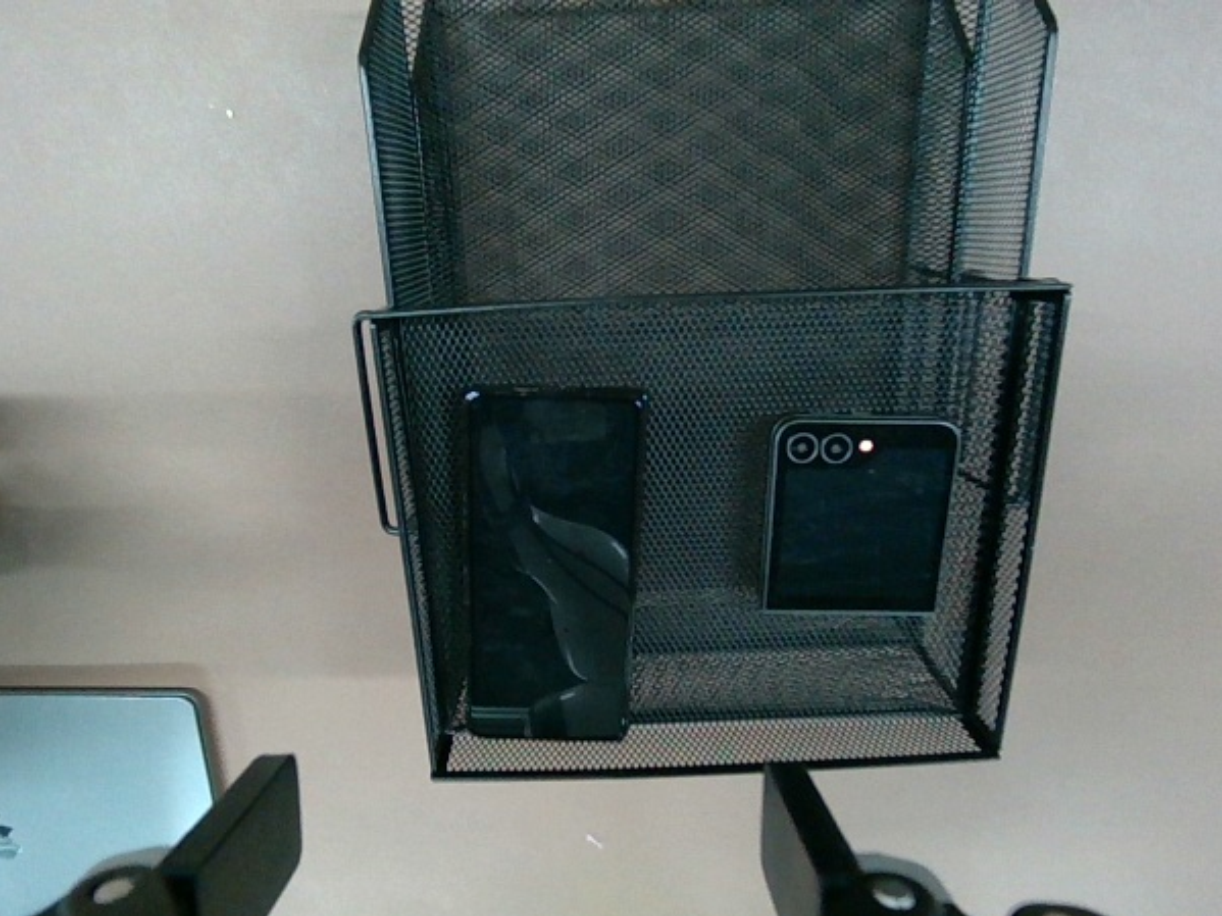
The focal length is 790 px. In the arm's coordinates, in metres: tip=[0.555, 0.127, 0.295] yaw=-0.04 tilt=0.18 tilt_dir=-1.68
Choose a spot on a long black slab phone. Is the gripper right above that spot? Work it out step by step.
Long black slab phone: at (551, 564)
Where the gripper would land: (564, 524)
Gap right in the picture ≈ -0.005 m
Gap up in the picture ≈ -0.016 m
Picture right, in the arm's axes = (cos(yaw), sin(yaw)) = (cos(-0.04), sin(-0.04)) = (0.999, -0.040)
Picture up, in the arm's axes = (-sin(yaw), cos(yaw)) = (0.040, 0.999)
Move = gap right × picture right + gap up × picture up = -0.005 × (0.999, -0.040) + (-0.016) × (0.040, 0.999) = (-0.006, -0.016) m
New position = tip + move = (0.555, 0.127) + (-0.006, -0.016) = (0.549, 0.111) m
Distance to move = √((-0.006)² + (-0.016)²) = 0.017 m
Lined up (within 0.02 m)? 0.017 < 0.02, so yes
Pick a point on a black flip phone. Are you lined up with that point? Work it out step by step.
Black flip phone: at (859, 517)
Where the gripper would land: (564, 524)
Gap right in the picture ≈ 0.116 m
Gap up in the picture ≈ 0.005 m
Picture right, in the arm's axes = (cos(yaw), sin(yaw)) = (cos(-0.04), sin(-0.04)) = (0.999, -0.040)
Picture up, in the arm's axes = (-sin(yaw), cos(yaw)) = (0.040, 0.999)
Move = gap right × picture right + gap up × picture up = 0.116 × (0.999, -0.040) + 0.005 × (0.040, 0.999) = (0.116, 0.000) m
New position = tip + move = (0.555, 0.127) + (0.116, 0.000) = (0.671, 0.127) m
Distance to move = √(0.116² + 0.000²) = 0.116 m
Lined up (within 0.02 m)? 0.116 ≥ 0.02, so no
